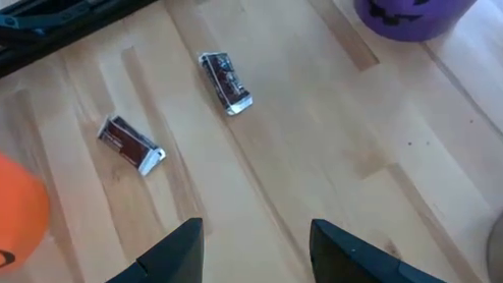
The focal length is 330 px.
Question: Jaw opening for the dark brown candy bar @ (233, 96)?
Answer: 2.5cm.

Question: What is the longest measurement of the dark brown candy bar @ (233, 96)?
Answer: 7.1cm.

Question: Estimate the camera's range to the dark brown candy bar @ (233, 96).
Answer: 33.2cm.

